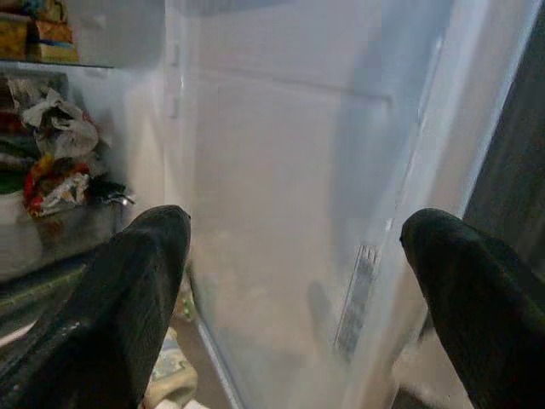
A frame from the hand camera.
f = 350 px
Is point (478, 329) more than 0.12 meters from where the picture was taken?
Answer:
No
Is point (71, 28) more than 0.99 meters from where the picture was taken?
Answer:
No
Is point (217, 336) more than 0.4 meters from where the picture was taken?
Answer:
Yes
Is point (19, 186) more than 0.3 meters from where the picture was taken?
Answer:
Yes
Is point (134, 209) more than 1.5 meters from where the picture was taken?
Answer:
No
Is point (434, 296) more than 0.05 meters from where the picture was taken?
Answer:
Yes
